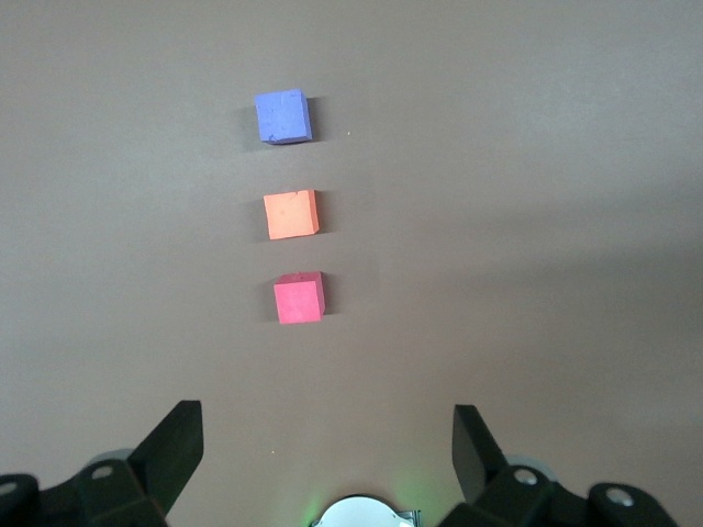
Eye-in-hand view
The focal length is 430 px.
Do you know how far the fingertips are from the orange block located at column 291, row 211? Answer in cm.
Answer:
44.0
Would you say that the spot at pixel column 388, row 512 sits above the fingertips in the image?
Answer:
no
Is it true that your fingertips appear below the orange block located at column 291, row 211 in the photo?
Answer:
yes
